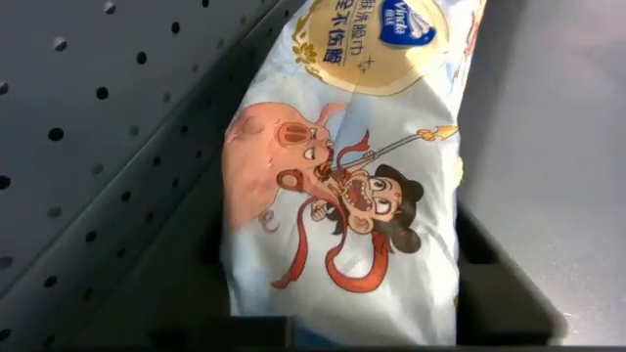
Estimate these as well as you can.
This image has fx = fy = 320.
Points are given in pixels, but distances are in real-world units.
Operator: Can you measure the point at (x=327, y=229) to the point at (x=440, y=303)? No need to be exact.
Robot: 3 cm
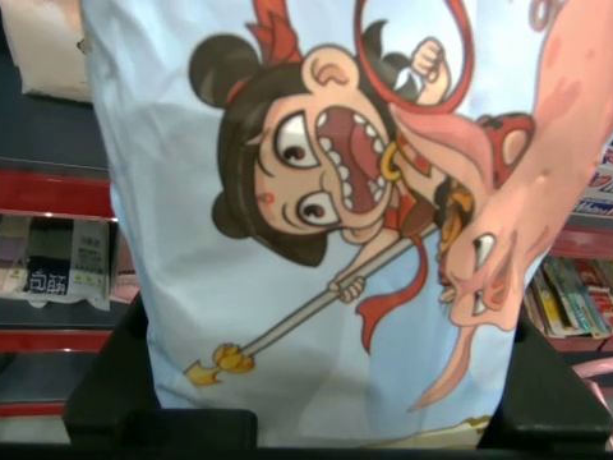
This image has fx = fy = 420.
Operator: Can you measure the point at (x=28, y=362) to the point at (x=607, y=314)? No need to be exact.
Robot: 136 cm
